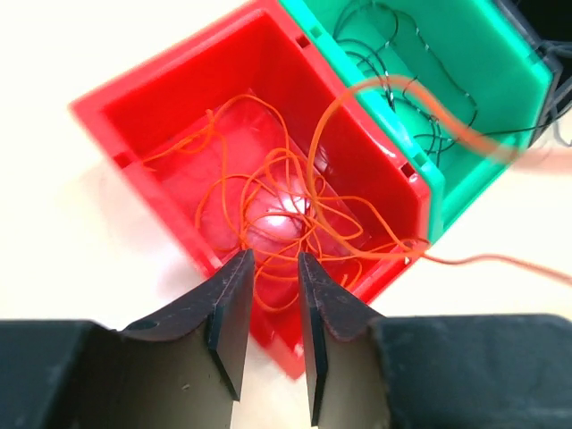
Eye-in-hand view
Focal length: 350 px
Would you say the red bin @ [135, 107] sits under 10cm away from the camera? Answer yes or no.
no
What's the range from the camera to the green bin @ [483, 171]? Report lengths in centimetres. Round it.
25
Camera distance of the point at [388, 135]? Report lengths in centimetres. Round it.
19
the depth at the point at [27, 197]? Report lengths in centimetres. Round it.
22
I want to know how far the point at [45, 353] is from the green bin @ [483, 171]. Report lengths in centimetres. Round it.
27
what is distance of the point at [152, 206] to the camera
Report lengths in centimetres. Round it.
16
Which of the point at [45, 353] and the point at [189, 159] is at the greater distance from the camera?
point at [189, 159]
closer to camera: the point at [15, 78] or the point at [206, 36]?
point at [206, 36]
